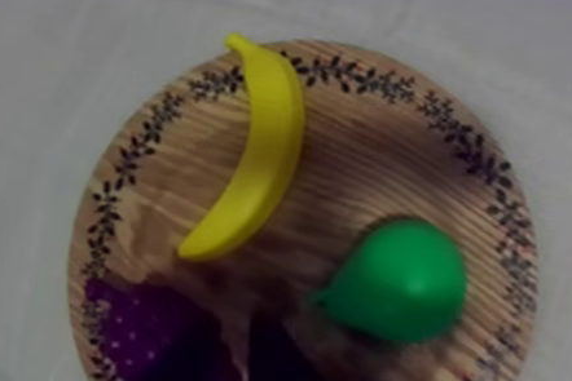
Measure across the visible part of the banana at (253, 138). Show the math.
Real span ≈ 12.5 cm
Endpoints: (228, 251), (273, 52)
Apparent span = sqrt((273 - 228)^2 + (251 - 52)^2) = 204 px
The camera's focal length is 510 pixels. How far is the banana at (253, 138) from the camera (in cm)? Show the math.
Depth = focal length * real span / apparent span = 510 * 12.5 / 204 = 31.2 cm
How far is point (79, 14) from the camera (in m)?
0.368
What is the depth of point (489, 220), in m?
0.276
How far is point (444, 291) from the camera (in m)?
0.242
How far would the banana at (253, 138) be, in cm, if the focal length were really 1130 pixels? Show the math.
Depth = focal length * real span / apparent span = 1130 * 12.5 / 204 = 69.2 cm
